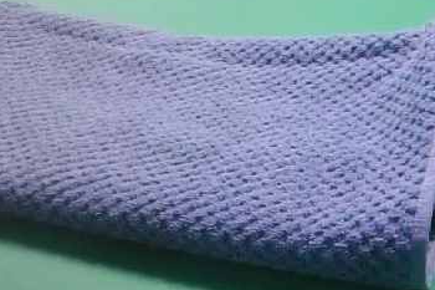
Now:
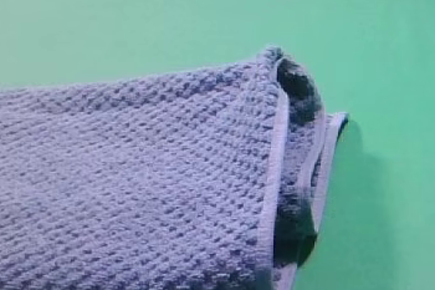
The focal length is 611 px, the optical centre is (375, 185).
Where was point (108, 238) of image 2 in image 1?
[274, 187]
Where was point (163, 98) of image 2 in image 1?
[330, 59]
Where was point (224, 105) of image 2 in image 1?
[389, 71]
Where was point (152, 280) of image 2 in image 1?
[312, 234]
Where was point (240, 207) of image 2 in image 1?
[401, 175]
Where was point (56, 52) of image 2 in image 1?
[229, 6]
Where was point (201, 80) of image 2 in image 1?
[369, 45]
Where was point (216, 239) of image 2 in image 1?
[376, 204]
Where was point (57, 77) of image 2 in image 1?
[229, 30]
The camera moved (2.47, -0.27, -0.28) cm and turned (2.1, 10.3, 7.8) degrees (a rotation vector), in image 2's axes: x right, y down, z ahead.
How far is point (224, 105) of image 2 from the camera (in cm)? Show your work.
Match in image 1: (389, 71)
Lens distortion: small
Corrected for the turn = (389, 71) rotated by (-2.1, -10.3, -7.8) degrees = (265, 99)
Shift in x = 265 − 224 = 41 px
Pixels from centre = 265 − 375 = -110 px
Depth = (focal length × move right − pixels from centre × move ahead) / shift = (611 × 2.47 − (-110) × (-0.28)) / 41 = (1509.17 − 30.8) / 41 = 1478.37 / 41 = 36.1 cm
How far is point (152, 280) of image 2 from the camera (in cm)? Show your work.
Match in image 1: (312, 234)
Lens distortion: small
Corrected for the turn = (312, 234) rotated by (-2.1, -10.3, -7.8) degrees = (207, 275)
Shift in x = 207 − 152 = 55 px
Pixels from centre = 207 − 375 = -168 px
Depth = (focal length × move right − pixels from centre × move ahead) / shift = (611 × 2.47 − (-168) × (-0.28)) / 55 = (1509.17 − 47.04) / 55 = 1462.13 / 55 = 26.6 cm
